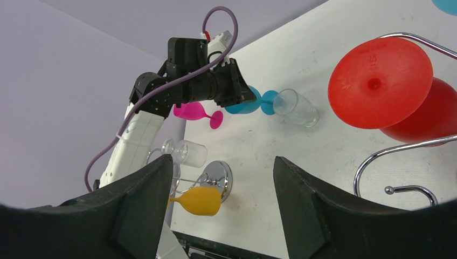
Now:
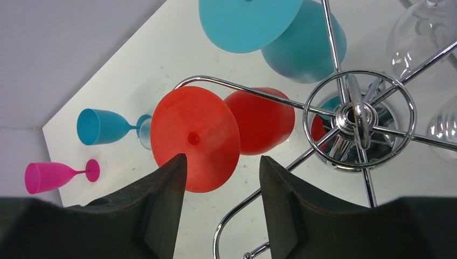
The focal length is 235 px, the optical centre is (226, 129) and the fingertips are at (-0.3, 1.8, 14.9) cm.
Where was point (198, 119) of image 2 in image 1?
[388, 67]
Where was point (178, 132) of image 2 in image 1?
[360, 76]
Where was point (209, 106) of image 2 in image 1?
[407, 56]
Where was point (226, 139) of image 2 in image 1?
[413, 87]
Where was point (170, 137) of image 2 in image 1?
[352, 78]
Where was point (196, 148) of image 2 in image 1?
[374, 92]
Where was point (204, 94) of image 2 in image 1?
[406, 46]
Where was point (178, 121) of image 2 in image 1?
[365, 67]
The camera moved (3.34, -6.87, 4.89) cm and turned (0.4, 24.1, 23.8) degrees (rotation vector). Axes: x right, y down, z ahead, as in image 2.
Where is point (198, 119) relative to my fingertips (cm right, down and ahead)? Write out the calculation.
In image 1: (388, 67)
Lens distortion: small
Corrected for the turn = (388, 67) rotated by (-0.4, -24.1, -23.8) degrees = (241, 45)
Parallax in y = 45 − 119 = -74 px
Pixels from centre = 45 − 129 = -84 px
Depth = (focal length × move down − pixels from centre × move ahead) / parallax = (235 × (-6.87) − (-84) × 4.89) / (-74) = (-1614.45 − (-410.76)) / (-74) = -1203.69 / (-74) = 16.3 cm
Right of the camera = (x − centre x) × depth / focal length = (198 − 226) × 16.3 / 235 = -1.9 cm
Down from the camera = (y − centre y) × depth / focal length = (119 − 129) × 16.3 / 235 = -0.7 cm
Offset = (right, down, depth) − fingertips = (-1.9, -0.7, 16.3) − (-0.3, 1.8, 14.9) = (-1.6, -2.5, 1.4) cm
Between the fingers? no
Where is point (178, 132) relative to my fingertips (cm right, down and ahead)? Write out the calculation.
In image 1: (360, 76)
Lens distortion: small
Corrected for the turn = (360, 76) rotated by (-0.4, -24.1, -23.8) degrees = (224, 58)
Parallax in y = 58 − 132 = -74 px
Pixels from centre = 58 − 129 = -71 px
Depth = (focal length × move down − pixels from centre × move ahead) / parallax = (235 × (-6.87) − (-71) × 4.89) / (-74) = (-1614.45 − (-347.19)) / (-74) = -1267.26 / (-74) = 17.1 cm
Right of the camera = (x − centre x) × depth / focal length = (178 − 226) × 17.1 / 235 = -3.5 cm
Down from the camera = (y − centre y) × depth / focal length = (132 − 129) × 17.1 / 235 = 0.2 cm
Offset = (right, down, depth) − fingertips = (-3.5, 0.2, 17.1) − (-0.3, 1.8, 14.9) = (-3.2, -1.6, 2.2) cm
Between the fingers? no
